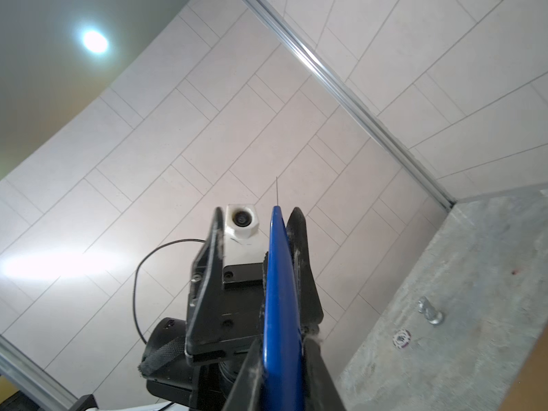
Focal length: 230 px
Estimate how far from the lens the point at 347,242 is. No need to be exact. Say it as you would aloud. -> Twenty-six inches
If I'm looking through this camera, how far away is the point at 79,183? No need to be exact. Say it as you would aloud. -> Twenty-four inches
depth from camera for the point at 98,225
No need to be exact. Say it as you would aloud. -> Twenty-four inches
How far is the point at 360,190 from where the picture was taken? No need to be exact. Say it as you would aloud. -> Twenty-seven inches
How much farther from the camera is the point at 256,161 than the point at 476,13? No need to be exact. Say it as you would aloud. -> Eleven inches
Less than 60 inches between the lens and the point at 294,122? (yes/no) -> Yes
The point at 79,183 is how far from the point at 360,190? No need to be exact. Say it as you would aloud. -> Thirty inches
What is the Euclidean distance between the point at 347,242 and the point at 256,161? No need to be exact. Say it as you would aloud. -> Fourteen inches
